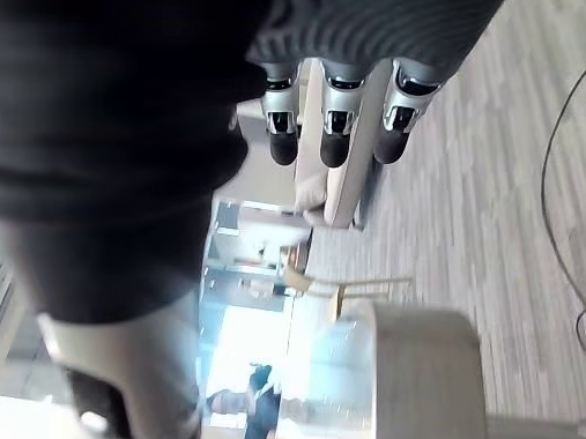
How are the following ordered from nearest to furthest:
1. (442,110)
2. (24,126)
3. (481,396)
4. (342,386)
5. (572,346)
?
(24,126) → (481,396) → (342,386) → (572,346) → (442,110)

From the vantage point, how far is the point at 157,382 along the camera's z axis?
76mm

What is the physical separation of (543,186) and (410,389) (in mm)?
1046

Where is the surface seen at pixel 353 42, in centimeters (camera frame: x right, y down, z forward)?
(1.3, -4.0, 7.9)

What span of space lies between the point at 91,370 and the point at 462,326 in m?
0.097

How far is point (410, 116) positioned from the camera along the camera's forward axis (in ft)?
0.485

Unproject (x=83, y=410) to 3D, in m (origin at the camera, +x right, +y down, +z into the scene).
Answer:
(-0.046, 0.043, 0.076)

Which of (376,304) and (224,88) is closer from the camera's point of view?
(224,88)

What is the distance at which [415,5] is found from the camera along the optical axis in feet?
0.233

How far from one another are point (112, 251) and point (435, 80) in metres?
0.109

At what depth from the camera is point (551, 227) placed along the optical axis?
0.898 metres

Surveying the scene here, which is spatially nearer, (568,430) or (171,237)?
(171,237)

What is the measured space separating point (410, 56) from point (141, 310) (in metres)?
0.086

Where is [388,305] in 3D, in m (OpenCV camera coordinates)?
(0.030, 0.027, 0.112)

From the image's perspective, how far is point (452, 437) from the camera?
0.092 meters

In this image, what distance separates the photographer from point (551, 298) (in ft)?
2.854

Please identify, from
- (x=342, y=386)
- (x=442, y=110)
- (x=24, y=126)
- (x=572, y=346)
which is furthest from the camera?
(x=442, y=110)

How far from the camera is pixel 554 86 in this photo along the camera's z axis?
0.931 metres

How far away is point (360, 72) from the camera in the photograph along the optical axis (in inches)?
4.77

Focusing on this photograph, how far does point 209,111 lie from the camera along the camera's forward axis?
0.057 meters

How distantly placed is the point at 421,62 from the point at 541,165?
3.447 ft

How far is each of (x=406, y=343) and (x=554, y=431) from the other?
0.331ft

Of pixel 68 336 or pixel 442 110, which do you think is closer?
pixel 68 336
